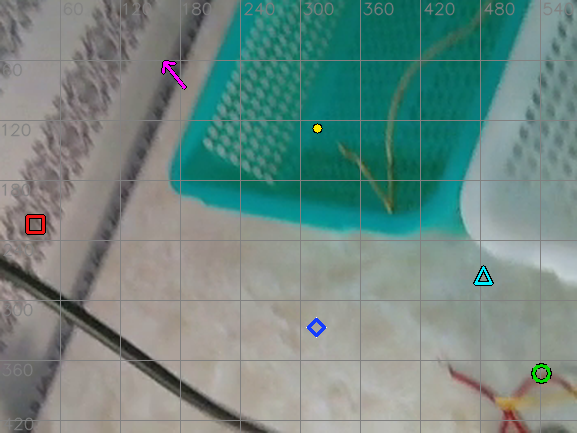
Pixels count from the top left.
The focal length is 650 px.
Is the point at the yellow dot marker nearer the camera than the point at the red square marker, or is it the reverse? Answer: Pretty sure it's the point at the yellow dot marker.
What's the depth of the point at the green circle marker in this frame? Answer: About 404 mm from the camera.
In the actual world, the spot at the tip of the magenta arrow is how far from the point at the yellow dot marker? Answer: They're about 349 mm apart.
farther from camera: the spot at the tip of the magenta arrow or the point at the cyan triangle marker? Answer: the spot at the tip of the magenta arrow
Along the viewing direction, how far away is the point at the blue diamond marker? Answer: Somewhere near 518 mm.
